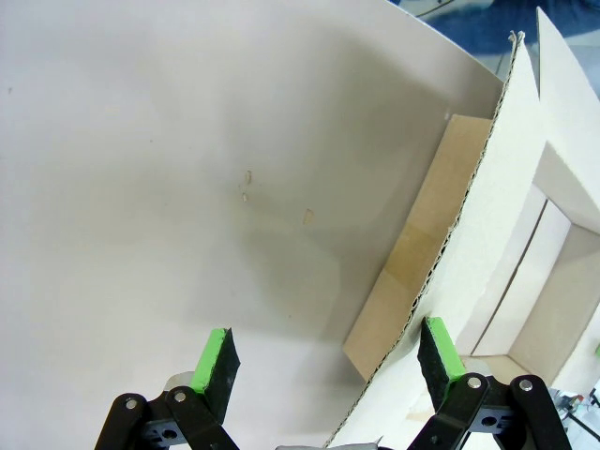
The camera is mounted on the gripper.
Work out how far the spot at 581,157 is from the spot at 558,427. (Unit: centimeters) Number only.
28.0
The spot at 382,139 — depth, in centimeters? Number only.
26.3
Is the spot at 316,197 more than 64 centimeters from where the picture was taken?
nope
